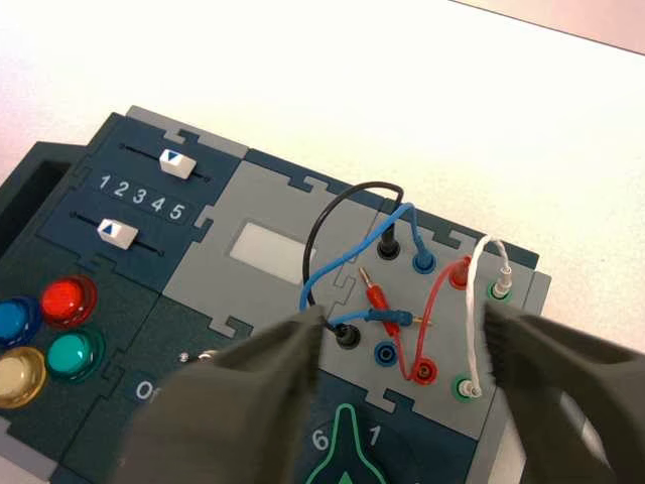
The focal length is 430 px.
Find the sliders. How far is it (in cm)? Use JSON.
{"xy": [177, 165], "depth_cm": 26.9}
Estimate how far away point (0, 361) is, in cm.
24.0
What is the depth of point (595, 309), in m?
0.32
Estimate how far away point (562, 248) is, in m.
0.34
